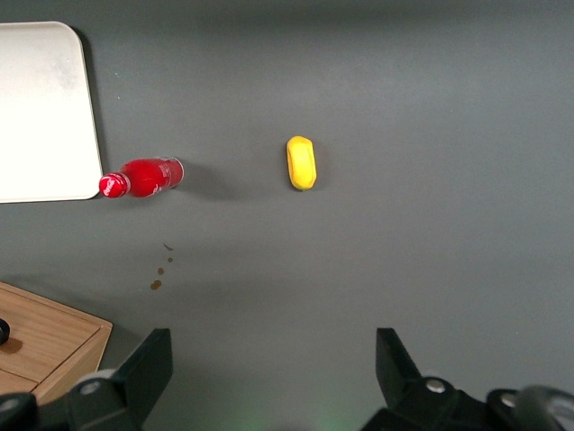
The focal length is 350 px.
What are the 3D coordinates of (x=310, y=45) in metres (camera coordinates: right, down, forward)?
(0.036, -0.261, 0.530)

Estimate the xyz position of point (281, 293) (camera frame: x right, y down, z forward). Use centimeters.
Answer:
(-0.9, 13.8, 61.4)

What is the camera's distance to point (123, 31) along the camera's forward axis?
0.53 metres

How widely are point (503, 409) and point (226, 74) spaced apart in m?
0.55

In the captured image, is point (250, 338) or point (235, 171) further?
point (250, 338)

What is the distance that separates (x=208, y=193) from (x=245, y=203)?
0.207ft

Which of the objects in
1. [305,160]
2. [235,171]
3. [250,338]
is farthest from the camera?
[250,338]

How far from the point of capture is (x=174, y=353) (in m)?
0.64

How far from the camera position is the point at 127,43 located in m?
0.53

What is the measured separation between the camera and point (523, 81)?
0.54m

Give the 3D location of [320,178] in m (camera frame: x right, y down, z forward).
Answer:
(0.055, -0.060, 0.573)

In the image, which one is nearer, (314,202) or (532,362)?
(314,202)

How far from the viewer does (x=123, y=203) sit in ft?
1.91

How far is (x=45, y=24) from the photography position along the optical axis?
1.718ft

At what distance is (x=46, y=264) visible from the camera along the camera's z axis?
605 millimetres

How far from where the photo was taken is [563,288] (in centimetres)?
61.3

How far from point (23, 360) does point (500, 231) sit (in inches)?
30.00

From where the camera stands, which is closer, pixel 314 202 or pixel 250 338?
pixel 314 202

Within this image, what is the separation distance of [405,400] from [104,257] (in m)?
0.62

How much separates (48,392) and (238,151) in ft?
1.39

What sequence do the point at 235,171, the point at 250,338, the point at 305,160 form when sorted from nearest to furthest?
the point at 305,160 < the point at 235,171 < the point at 250,338

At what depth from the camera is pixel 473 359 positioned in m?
0.64

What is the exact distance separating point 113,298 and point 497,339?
2.315 feet
